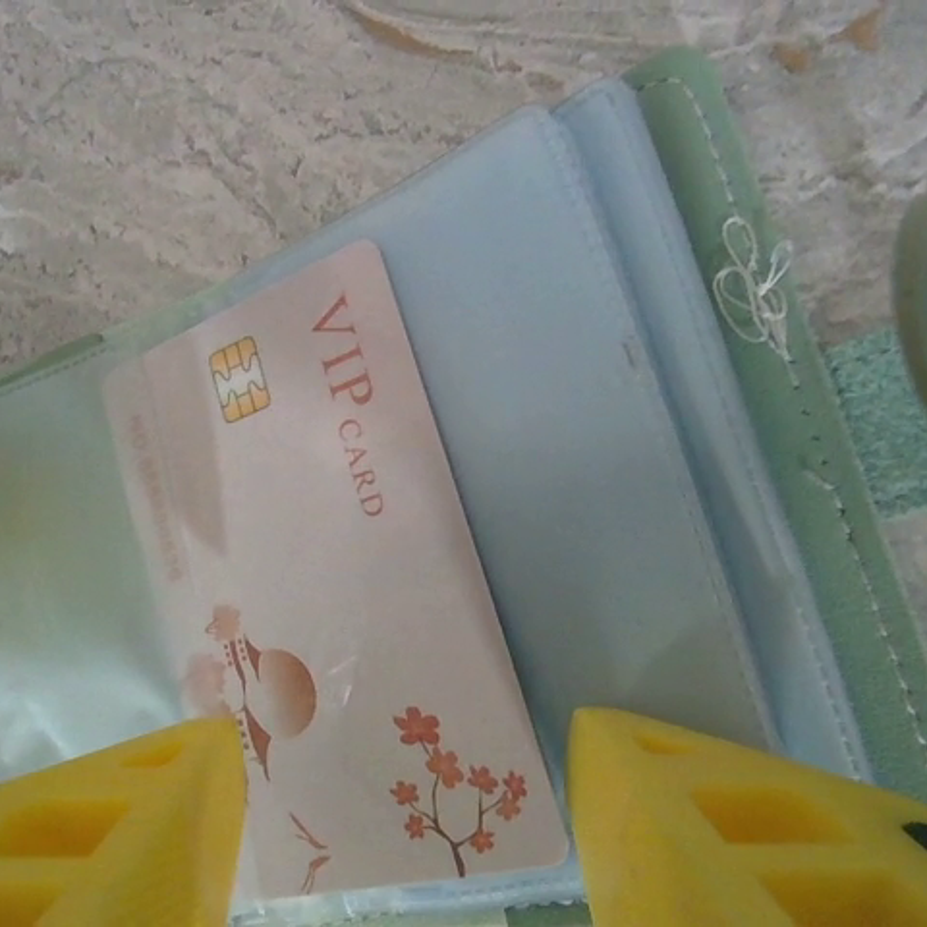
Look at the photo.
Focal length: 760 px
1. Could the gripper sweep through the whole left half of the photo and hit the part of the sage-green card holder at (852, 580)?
no
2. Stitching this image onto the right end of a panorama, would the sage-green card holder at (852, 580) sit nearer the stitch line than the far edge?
no
